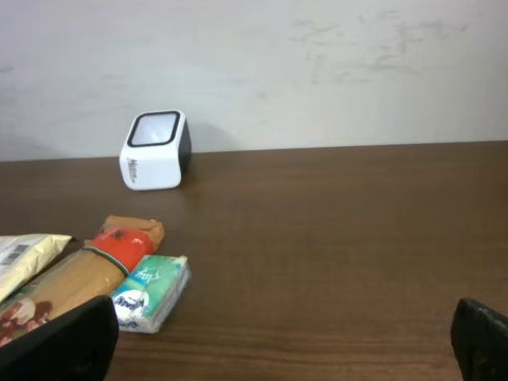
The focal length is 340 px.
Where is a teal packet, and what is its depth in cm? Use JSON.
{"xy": [145, 296], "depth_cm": 29.9}
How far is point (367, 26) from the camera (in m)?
0.526
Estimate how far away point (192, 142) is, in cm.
64.5
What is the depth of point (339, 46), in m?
0.543
